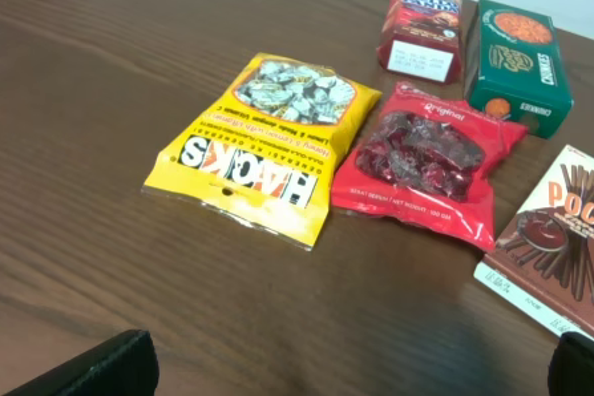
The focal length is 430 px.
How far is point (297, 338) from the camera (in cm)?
22.3
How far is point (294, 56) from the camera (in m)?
0.397
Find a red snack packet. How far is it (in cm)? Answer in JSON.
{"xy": [409, 177], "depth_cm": 27.5}
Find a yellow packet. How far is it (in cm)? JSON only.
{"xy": [250, 161], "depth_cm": 27.1}
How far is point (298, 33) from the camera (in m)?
0.425
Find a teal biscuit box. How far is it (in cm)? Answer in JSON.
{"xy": [516, 83], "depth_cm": 34.6}
